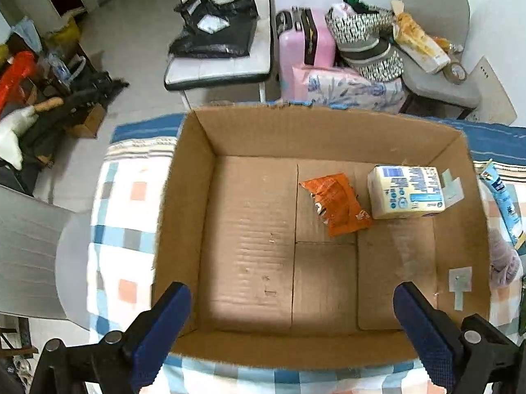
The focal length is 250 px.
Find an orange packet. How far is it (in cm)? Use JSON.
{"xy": [340, 210], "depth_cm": 28.1}
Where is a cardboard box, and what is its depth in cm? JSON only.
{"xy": [283, 295], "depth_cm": 29.7}
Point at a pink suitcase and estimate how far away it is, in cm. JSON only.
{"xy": [306, 42], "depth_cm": 81.8}
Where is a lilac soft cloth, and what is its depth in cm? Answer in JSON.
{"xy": [504, 258], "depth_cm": 29.5}
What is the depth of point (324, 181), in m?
0.31
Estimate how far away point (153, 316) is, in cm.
7.7
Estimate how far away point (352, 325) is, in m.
0.29
